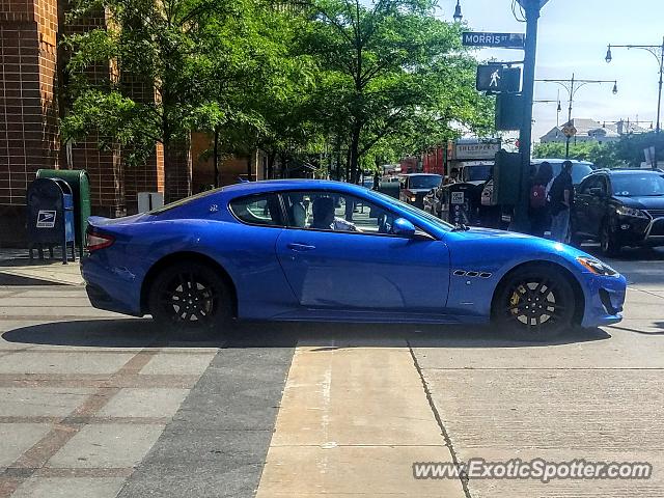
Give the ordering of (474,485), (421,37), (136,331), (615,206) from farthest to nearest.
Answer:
(421,37) > (615,206) > (136,331) > (474,485)

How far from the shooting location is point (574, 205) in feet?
49.0

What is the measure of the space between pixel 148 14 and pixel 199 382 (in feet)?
29.9

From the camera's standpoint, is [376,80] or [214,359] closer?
[214,359]

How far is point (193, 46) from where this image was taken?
475 inches

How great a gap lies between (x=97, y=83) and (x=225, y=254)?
9.02 metres

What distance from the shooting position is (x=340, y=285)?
644cm

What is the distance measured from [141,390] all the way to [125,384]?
0.23 meters

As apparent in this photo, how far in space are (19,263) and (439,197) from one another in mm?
13021

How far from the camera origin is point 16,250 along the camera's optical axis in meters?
13.4

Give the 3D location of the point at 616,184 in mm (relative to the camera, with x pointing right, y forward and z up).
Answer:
(5799, 14164, 1320)

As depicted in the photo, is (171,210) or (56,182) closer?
(171,210)

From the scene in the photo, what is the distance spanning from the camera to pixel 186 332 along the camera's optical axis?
6656mm

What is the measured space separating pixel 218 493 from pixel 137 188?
1638 cm

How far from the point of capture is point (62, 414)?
4.68 metres

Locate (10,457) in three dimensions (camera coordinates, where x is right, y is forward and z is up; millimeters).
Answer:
(-1825, 3953, -1182)

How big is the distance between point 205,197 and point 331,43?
11650 mm

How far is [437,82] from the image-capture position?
54.9ft

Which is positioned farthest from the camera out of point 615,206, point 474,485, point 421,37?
point 421,37

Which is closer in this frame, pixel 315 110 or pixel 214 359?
pixel 214 359

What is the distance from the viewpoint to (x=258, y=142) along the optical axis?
21.5 metres

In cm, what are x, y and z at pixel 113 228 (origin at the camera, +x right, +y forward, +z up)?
(-211, 672, 20)

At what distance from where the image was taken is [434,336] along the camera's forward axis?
22.4ft
